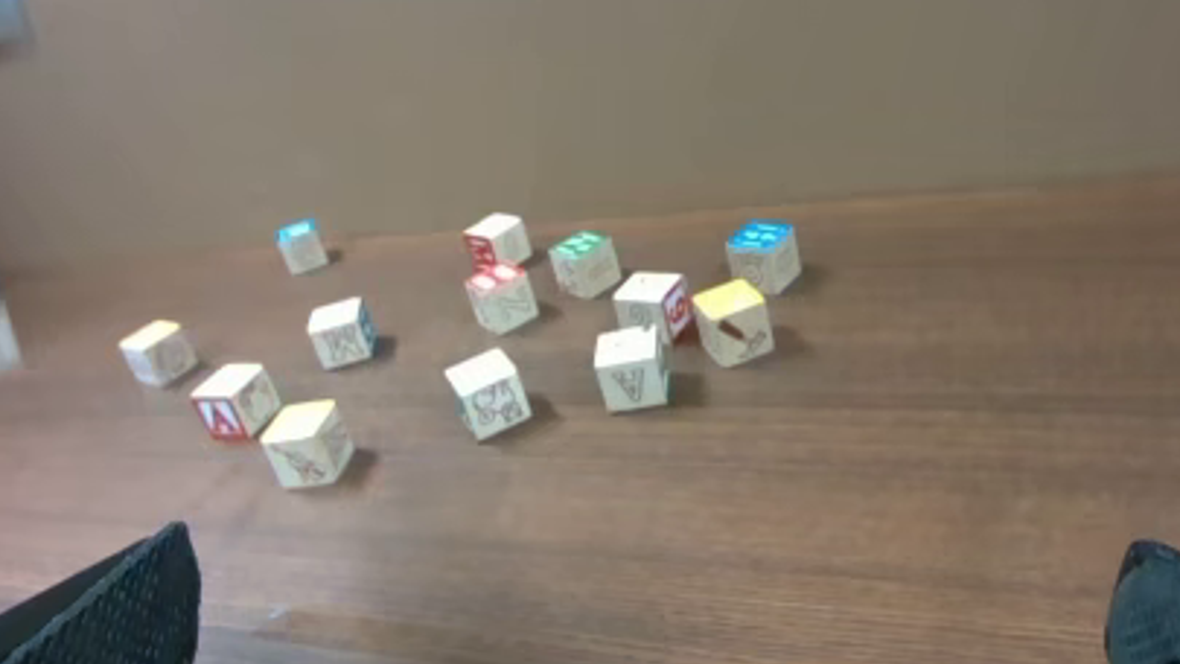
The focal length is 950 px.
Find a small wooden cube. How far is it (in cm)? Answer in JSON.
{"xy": [732, 304], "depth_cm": 47.1}
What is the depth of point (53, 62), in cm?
78.1
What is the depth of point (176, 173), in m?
0.80
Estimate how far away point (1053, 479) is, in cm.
35.2
